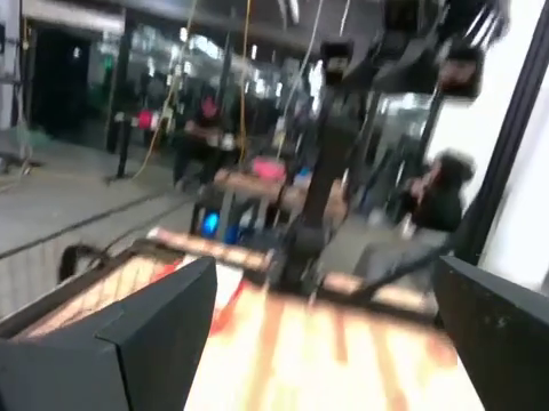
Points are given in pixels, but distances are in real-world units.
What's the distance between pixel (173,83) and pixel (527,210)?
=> I get 467 cm.
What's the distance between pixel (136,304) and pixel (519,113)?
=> I get 84 cm.
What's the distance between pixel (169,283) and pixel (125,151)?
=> I get 536 cm.
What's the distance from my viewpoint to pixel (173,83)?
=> About 491 cm from the camera.
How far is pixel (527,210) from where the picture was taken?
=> 419 cm, roughly.
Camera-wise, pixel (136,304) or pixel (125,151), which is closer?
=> pixel (136,304)
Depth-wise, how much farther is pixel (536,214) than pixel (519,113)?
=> The gap is 344 cm.
